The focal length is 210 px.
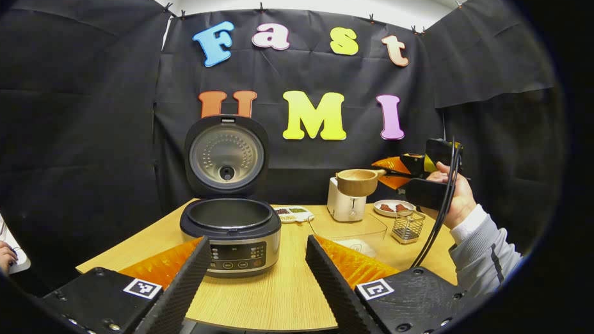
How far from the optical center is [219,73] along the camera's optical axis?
3.107 feet

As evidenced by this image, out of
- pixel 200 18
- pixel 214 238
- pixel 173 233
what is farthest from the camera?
pixel 200 18

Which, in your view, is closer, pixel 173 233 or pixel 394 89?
pixel 173 233

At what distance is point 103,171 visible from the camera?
592mm

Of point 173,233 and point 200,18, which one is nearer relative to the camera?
point 173,233

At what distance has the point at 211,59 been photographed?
927mm

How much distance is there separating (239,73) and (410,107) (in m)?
1.004

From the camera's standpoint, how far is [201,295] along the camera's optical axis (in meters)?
0.286

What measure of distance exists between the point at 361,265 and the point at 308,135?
972mm

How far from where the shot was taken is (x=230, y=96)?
97.0 cm

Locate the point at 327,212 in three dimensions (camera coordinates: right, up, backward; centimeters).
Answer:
(13.8, -22.6, -87.8)

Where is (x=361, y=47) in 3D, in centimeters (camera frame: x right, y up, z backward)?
(43.1, 80.3, -100.4)

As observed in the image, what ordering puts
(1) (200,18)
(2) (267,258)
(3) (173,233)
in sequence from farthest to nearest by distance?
(1) (200,18) > (3) (173,233) > (2) (267,258)

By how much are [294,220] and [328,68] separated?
0.906m

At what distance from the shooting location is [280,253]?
50.6 centimetres

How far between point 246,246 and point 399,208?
2.448 ft

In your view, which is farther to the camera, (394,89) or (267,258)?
(394,89)

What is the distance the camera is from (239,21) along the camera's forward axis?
907mm

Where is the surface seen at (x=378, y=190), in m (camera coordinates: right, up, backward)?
(0.456, -0.152, -1.070)

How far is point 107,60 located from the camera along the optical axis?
1.586 feet

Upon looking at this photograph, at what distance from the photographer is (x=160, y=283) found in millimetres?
69

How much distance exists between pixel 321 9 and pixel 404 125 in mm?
1007

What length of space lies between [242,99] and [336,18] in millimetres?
871
